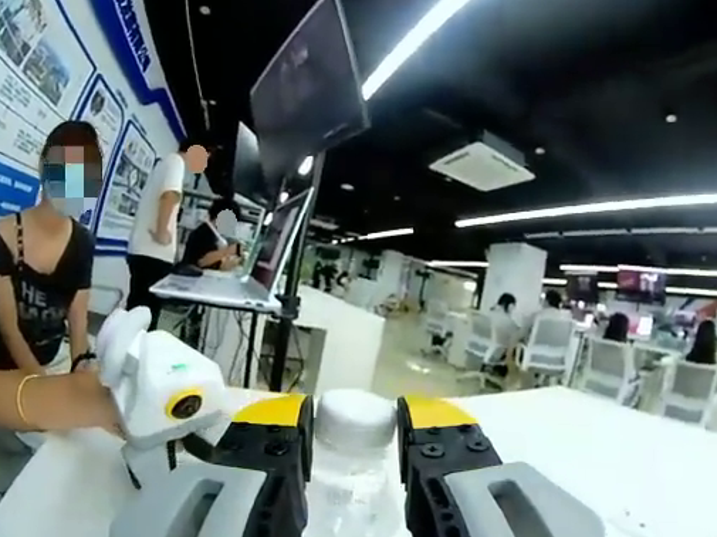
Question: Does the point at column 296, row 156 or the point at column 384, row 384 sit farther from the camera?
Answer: The point at column 384, row 384.

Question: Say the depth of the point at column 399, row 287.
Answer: 4.88 meters.

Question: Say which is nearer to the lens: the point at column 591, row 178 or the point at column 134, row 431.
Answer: The point at column 134, row 431.

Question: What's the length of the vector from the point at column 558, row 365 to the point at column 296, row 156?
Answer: 2.75 meters.

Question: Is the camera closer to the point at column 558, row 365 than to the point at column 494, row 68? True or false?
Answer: False.

